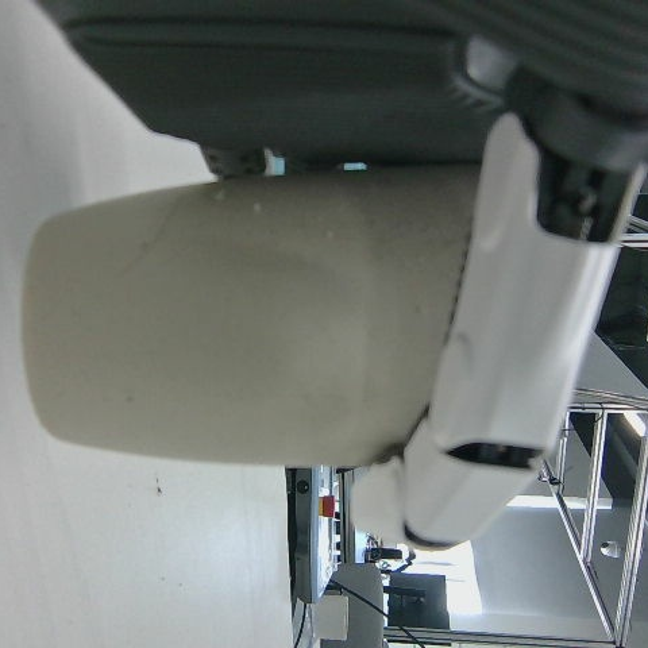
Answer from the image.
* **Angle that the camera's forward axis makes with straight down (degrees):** 82 degrees
